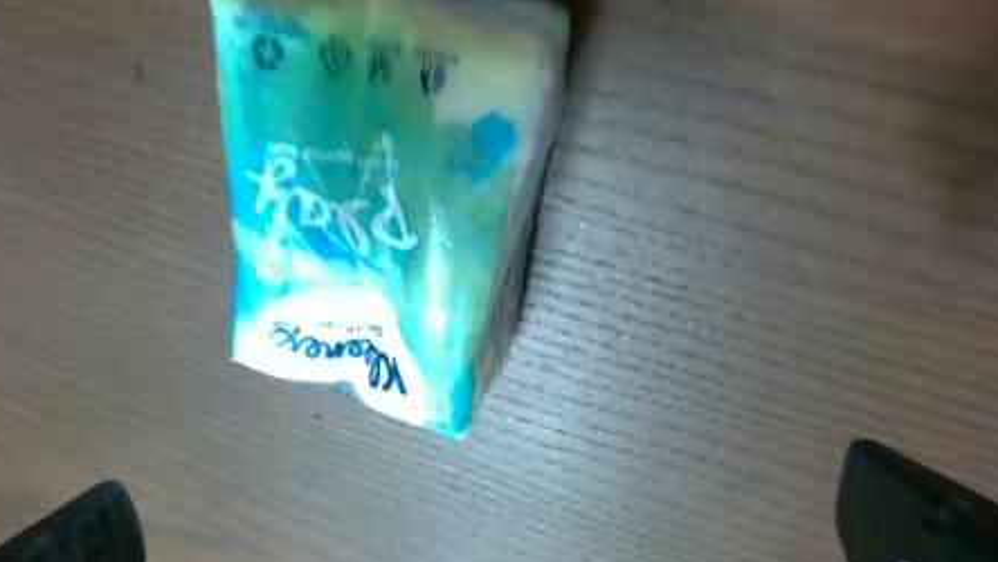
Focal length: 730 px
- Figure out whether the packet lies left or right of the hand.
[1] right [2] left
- [2] left
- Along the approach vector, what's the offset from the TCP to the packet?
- 27 mm
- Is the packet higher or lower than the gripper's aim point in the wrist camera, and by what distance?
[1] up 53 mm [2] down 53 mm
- [1] up 53 mm
